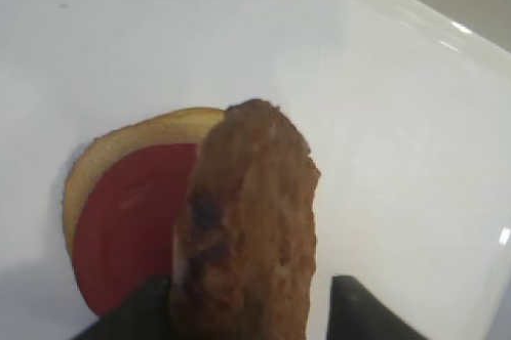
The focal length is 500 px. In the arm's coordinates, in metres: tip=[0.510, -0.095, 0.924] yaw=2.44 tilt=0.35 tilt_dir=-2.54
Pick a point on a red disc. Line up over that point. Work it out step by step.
Red disc: pixel (129, 236)
Spot straight below the gripper: (253, 312)
Offset right in the picture ≈ -0.039 m
Offset up in the picture ≈ 0.013 m
Picture right, in the arm's axes = (cos(yaw), sin(yaw)) = (cos(2.44), sin(2.44)) = (-0.764, 0.645)
Picture up, in the arm's axes = (-sin(yaw), cos(yaw)) = (-0.645, -0.764)
Move = offset right × picture right + offset up × picture up = -0.039 × (-0.764, 0.645) + 0.013 × (-0.645, -0.764) = (0.021, -0.035) m
New position = tip + move = (0.510, -0.095) + (0.021, -0.035) = (0.531, -0.130) m
Distance to move = √(0.021² + (-0.035)²) = 0.041 m
Already lined up (within 0.02 m)? 0.041 ≥ 0.02, so no
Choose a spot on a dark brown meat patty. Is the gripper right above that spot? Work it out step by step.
Dark brown meat patty: pixel (246, 256)
Spot straight below the gripper: (253, 312)
Offset right in the picture ≈ -0.003 m
Offset up in the picture ≈ 0.016 m
Picture right, in the arm's axes = (cos(yaw), sin(yaw)) = (cos(2.44), sin(2.44)) = (-0.764, 0.645)
Picture up, in the arm's axes = (-sin(yaw), cos(yaw)) = (-0.645, -0.764)
Move = offset right × picture right + offset up × picture up = -0.003 × (-0.764, 0.645) + 0.016 × (-0.645, -0.764) = (-0.008, -0.014) m
New position = tip + move = (0.510, -0.095) + (-0.008, -0.014) = (0.502, -0.109) m
Distance to move = √((-0.008)² + (-0.014)²) = 0.016 m
Lined up (within 0.02 m)? 0.016 < 0.02, so yes
